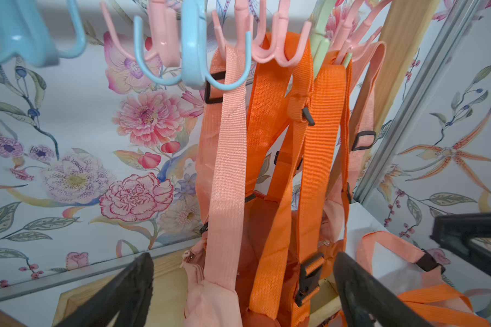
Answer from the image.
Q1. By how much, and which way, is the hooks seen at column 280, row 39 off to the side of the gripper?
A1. Should be 0.031 m right.

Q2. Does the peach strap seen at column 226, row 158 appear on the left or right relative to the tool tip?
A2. Left, judging by the image.

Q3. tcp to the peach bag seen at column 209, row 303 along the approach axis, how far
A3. It's 0.055 m.

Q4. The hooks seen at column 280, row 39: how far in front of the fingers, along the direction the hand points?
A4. 0.119 m in the pointing direction.

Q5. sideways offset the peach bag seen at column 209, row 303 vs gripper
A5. 0.040 m left, approximately.

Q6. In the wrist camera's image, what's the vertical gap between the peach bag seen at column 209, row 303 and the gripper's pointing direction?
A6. 0.143 m down.

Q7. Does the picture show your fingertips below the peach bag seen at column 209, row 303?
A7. No.

